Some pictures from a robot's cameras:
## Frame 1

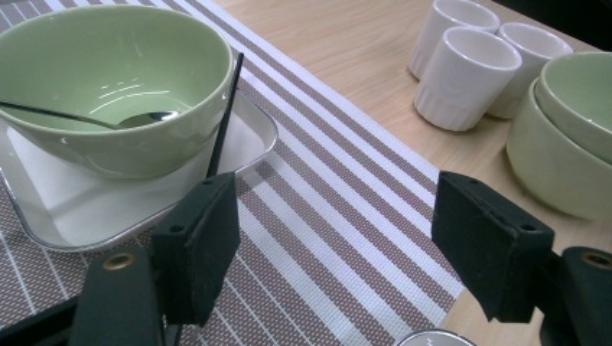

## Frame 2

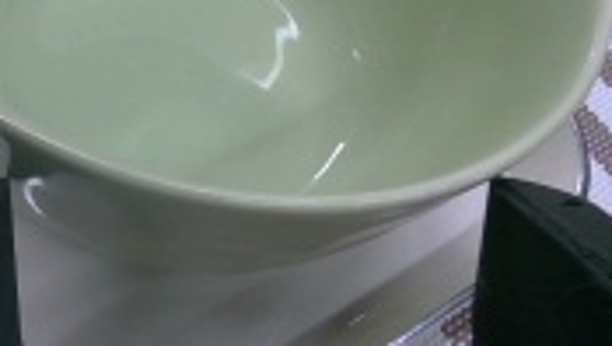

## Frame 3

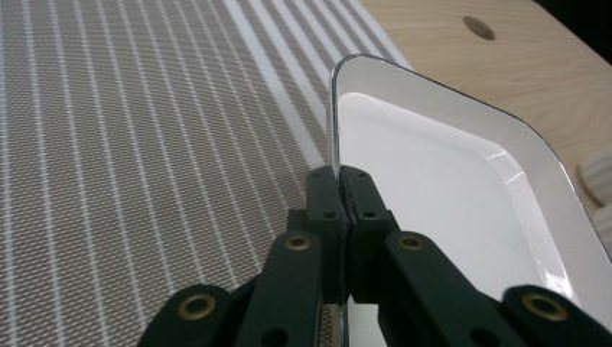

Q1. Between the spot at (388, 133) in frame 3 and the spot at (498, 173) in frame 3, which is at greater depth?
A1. The spot at (498, 173) in frame 3

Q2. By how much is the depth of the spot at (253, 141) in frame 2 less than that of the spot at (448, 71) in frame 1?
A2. 3.2 in

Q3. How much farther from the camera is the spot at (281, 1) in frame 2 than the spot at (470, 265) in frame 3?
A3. 1.0 in

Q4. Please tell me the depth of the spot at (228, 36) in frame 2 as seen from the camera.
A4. 6.7 in

